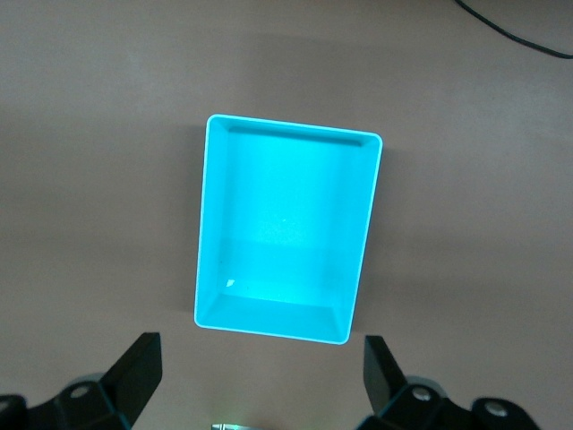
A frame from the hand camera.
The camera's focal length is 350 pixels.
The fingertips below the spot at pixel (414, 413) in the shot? No
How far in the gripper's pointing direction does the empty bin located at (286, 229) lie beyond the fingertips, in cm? Approx. 43.3 cm
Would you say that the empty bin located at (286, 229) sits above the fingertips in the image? Yes
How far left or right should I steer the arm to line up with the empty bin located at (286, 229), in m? Right: 0.012 m
